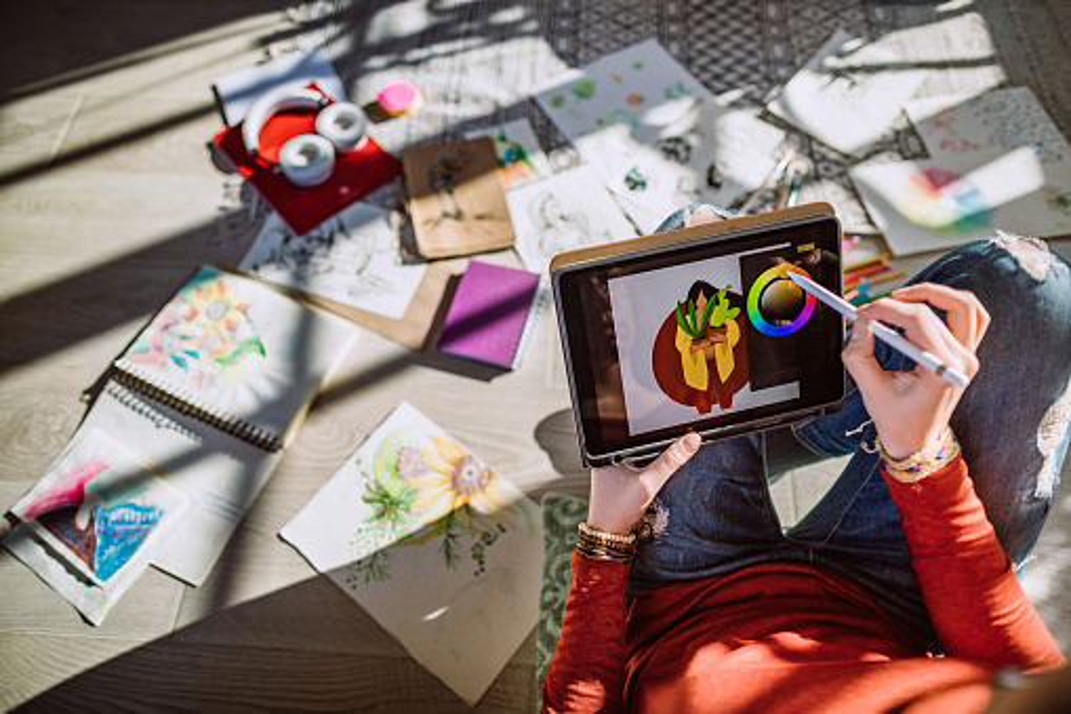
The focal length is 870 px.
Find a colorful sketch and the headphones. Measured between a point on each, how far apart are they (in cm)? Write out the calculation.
Colorful sketch: at (430, 548), depth ≈ 100.8 cm
Headphones: at (314, 144), depth ≈ 117.5 cm
Offset across the image ≈ 53.7 cm
Depth offset = 117.5 - 100.8 = 16.7 cm
Distance = √(offset across the image² + depth offset²) = √(53.7² + 16.7²) = 56.2 cm
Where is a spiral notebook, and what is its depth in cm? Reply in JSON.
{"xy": [234, 357], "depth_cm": 109.6}
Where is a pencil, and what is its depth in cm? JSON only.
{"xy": [882, 333], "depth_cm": 68.5}
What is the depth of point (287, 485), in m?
1.051
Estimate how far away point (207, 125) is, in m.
1.277
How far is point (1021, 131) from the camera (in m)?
1.183
